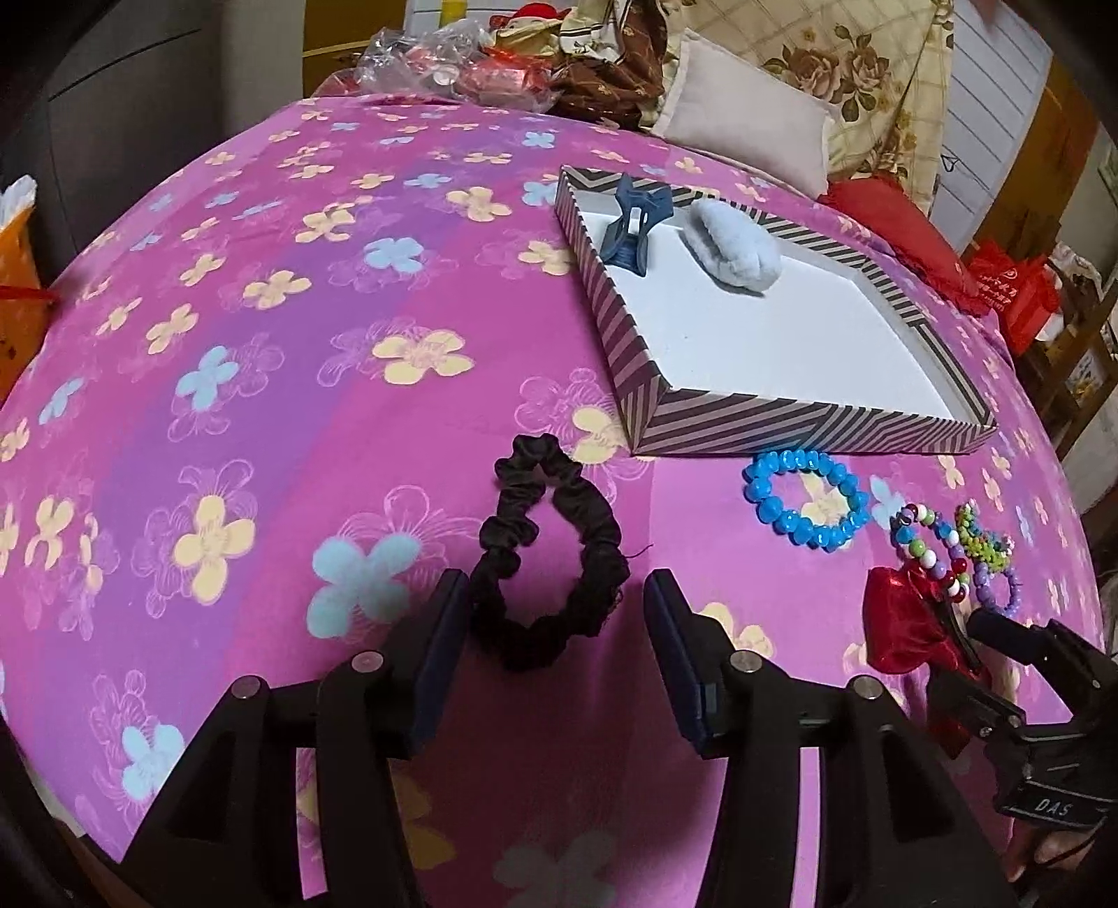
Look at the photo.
Q: depth check: the striped tray at pixel <665, 420> vs the red cushion at pixel <875, 203>, which is farther
A: the red cushion
